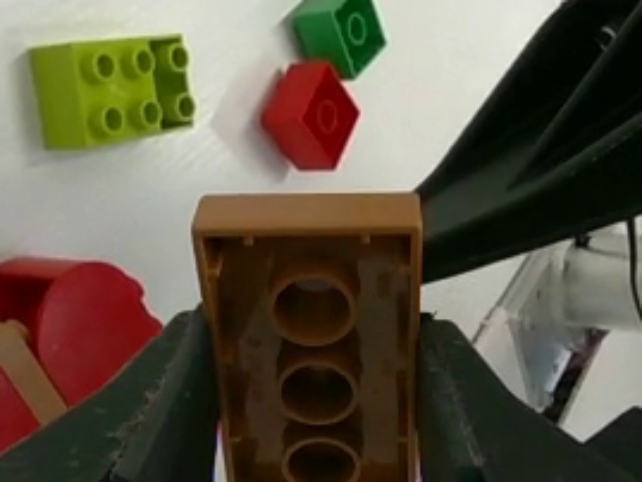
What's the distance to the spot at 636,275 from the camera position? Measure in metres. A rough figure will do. about 0.58 metres
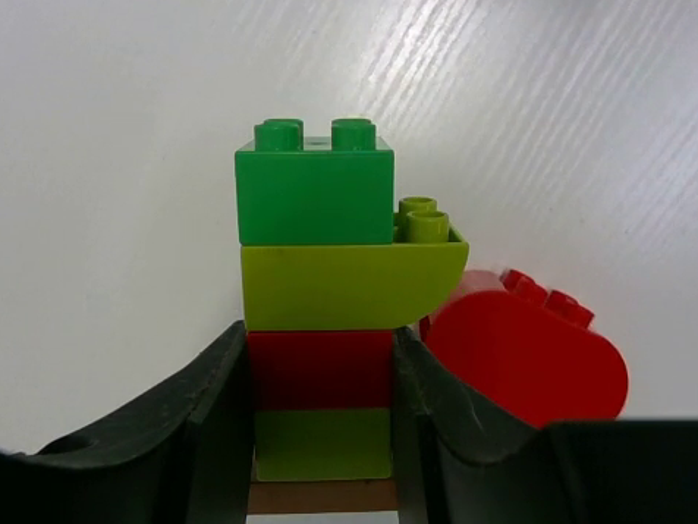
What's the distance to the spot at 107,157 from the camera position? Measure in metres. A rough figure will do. about 0.20 metres
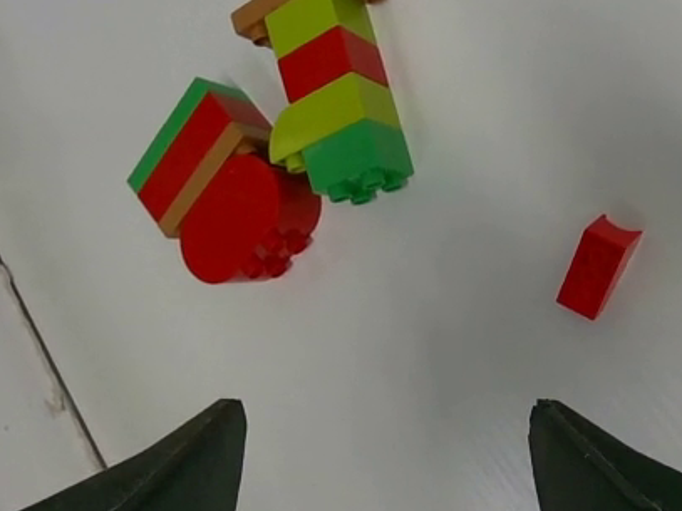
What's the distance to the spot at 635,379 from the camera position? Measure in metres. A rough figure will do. about 0.23 metres
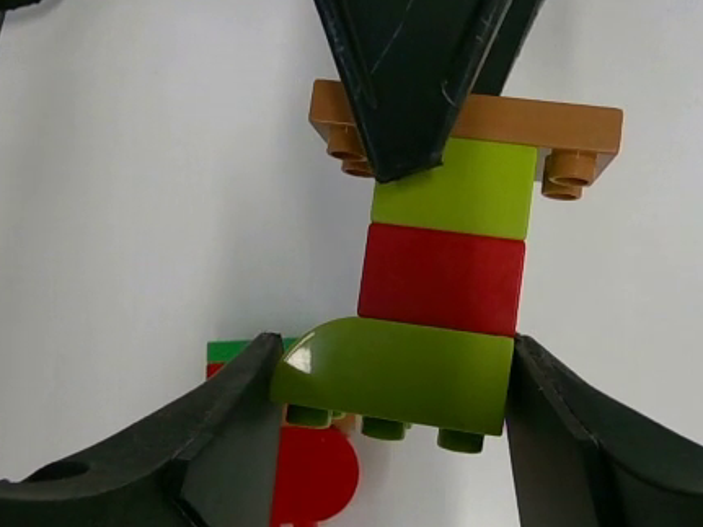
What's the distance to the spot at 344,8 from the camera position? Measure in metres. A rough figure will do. about 0.11 metres
